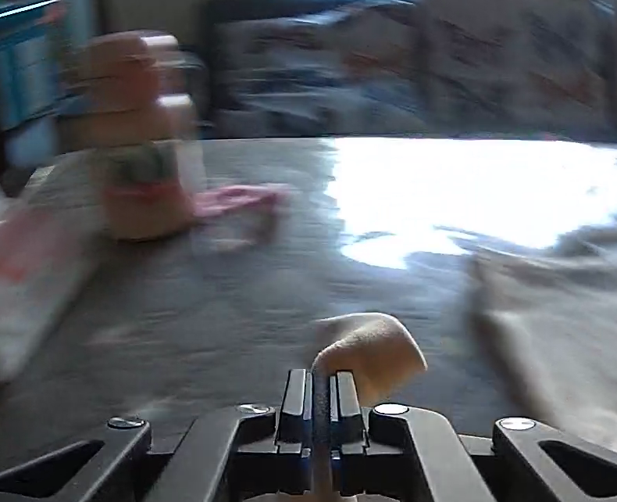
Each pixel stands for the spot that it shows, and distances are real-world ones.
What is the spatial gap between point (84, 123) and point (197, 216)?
0.12m

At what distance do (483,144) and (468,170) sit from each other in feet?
0.26

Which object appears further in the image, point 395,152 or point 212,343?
point 395,152

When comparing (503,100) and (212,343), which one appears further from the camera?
(503,100)

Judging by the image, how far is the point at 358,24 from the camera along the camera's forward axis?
5.610 ft

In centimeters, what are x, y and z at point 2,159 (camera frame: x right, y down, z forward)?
(-143.6, -42.7, 245.1)

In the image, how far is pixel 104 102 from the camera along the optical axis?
39.1 centimetres

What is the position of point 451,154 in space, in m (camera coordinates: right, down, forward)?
(0.146, -0.098, 0.579)

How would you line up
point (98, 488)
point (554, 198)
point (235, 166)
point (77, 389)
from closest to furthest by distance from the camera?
point (98, 488) → point (77, 389) → point (554, 198) → point (235, 166)

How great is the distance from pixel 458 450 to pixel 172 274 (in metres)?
0.33

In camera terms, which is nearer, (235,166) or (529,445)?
(529,445)

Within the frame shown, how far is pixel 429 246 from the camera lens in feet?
1.38

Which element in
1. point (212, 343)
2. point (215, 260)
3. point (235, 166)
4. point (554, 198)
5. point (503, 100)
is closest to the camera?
point (212, 343)

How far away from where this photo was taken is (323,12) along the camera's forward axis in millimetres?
1814

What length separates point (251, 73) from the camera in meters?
1.74

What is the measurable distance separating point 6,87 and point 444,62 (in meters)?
2.33

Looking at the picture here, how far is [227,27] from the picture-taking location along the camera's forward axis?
5.796ft

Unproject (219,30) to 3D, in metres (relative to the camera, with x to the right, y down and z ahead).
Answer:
(-0.289, -0.711, 1.778)

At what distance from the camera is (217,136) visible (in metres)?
1.62

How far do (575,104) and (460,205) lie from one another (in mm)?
1461

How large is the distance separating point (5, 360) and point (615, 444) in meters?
0.33

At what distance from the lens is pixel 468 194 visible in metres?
0.49

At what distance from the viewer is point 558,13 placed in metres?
1.63
